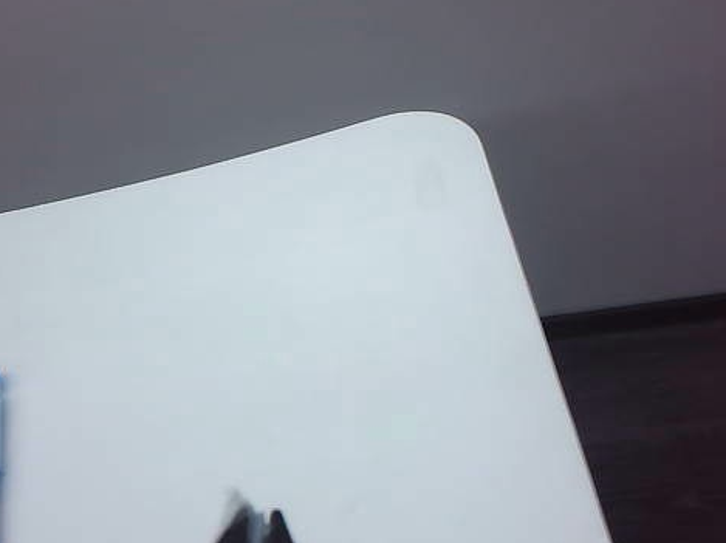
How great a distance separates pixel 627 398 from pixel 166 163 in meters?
0.777

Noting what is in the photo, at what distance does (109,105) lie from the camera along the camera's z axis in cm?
79.1

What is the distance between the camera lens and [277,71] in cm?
77.1

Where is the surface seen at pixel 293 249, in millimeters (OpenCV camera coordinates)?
(-39, -12, 390)

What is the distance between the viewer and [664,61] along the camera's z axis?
2.579 feet

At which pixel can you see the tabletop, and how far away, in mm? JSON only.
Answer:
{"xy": [449, 132], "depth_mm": 438}

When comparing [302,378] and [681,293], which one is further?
[681,293]

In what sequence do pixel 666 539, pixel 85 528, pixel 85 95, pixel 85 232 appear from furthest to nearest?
pixel 666 539 > pixel 85 95 > pixel 85 232 > pixel 85 528

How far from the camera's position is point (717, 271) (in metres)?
1.029

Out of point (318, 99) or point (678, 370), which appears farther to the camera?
point (678, 370)

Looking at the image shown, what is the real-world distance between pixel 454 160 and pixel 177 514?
0.247 meters

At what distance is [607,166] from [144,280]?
2.179 feet

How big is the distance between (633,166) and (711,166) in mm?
95

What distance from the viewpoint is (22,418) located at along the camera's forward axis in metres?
0.339

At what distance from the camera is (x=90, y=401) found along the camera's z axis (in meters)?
0.339

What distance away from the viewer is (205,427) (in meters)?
0.318

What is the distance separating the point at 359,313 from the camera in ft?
1.148

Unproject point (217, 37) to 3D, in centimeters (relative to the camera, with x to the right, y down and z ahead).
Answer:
(-15.5, -25.0, 73.9)
